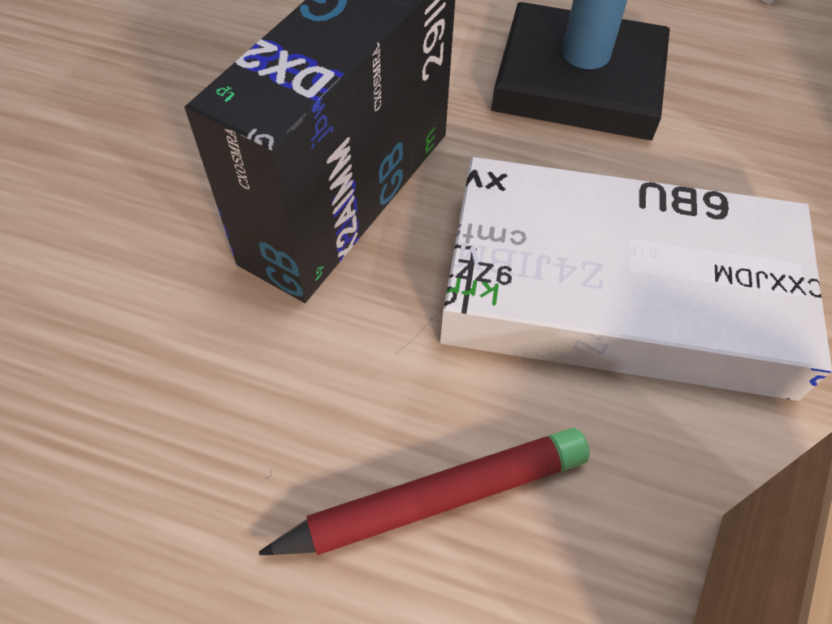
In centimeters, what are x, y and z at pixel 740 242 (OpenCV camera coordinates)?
(9.8, -2.1, 22.1)

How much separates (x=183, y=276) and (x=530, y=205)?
0.373 feet

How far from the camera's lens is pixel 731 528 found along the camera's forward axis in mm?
185

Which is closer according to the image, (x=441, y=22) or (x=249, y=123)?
(x=249, y=123)

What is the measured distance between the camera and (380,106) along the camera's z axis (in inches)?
8.34

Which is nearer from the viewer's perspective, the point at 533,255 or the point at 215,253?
the point at 533,255

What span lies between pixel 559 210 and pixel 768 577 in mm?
119

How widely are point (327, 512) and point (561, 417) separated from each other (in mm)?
73

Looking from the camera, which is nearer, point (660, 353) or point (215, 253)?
point (660, 353)

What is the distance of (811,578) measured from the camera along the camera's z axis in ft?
0.426

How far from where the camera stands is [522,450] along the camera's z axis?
0.197 m

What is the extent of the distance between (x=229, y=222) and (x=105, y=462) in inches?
3.01

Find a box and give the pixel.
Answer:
(638,279)

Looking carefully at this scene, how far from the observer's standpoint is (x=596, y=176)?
0.234 meters

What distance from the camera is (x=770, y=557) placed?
0.151 m

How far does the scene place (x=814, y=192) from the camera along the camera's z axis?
0.854ft

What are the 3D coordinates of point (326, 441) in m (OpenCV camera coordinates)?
(-0.026, 0.037, 0.208)

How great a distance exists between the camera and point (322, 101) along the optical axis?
7.18 inches
